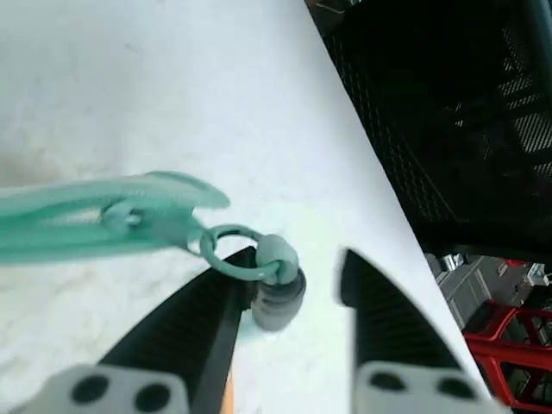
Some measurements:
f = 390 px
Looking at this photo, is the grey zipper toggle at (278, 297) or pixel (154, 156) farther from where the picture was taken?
pixel (154, 156)
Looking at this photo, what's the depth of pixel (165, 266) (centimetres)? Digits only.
32.0
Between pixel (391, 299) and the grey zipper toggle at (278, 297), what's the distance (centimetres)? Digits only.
3.9
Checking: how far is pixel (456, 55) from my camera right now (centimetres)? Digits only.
43.4
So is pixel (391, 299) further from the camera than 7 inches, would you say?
no
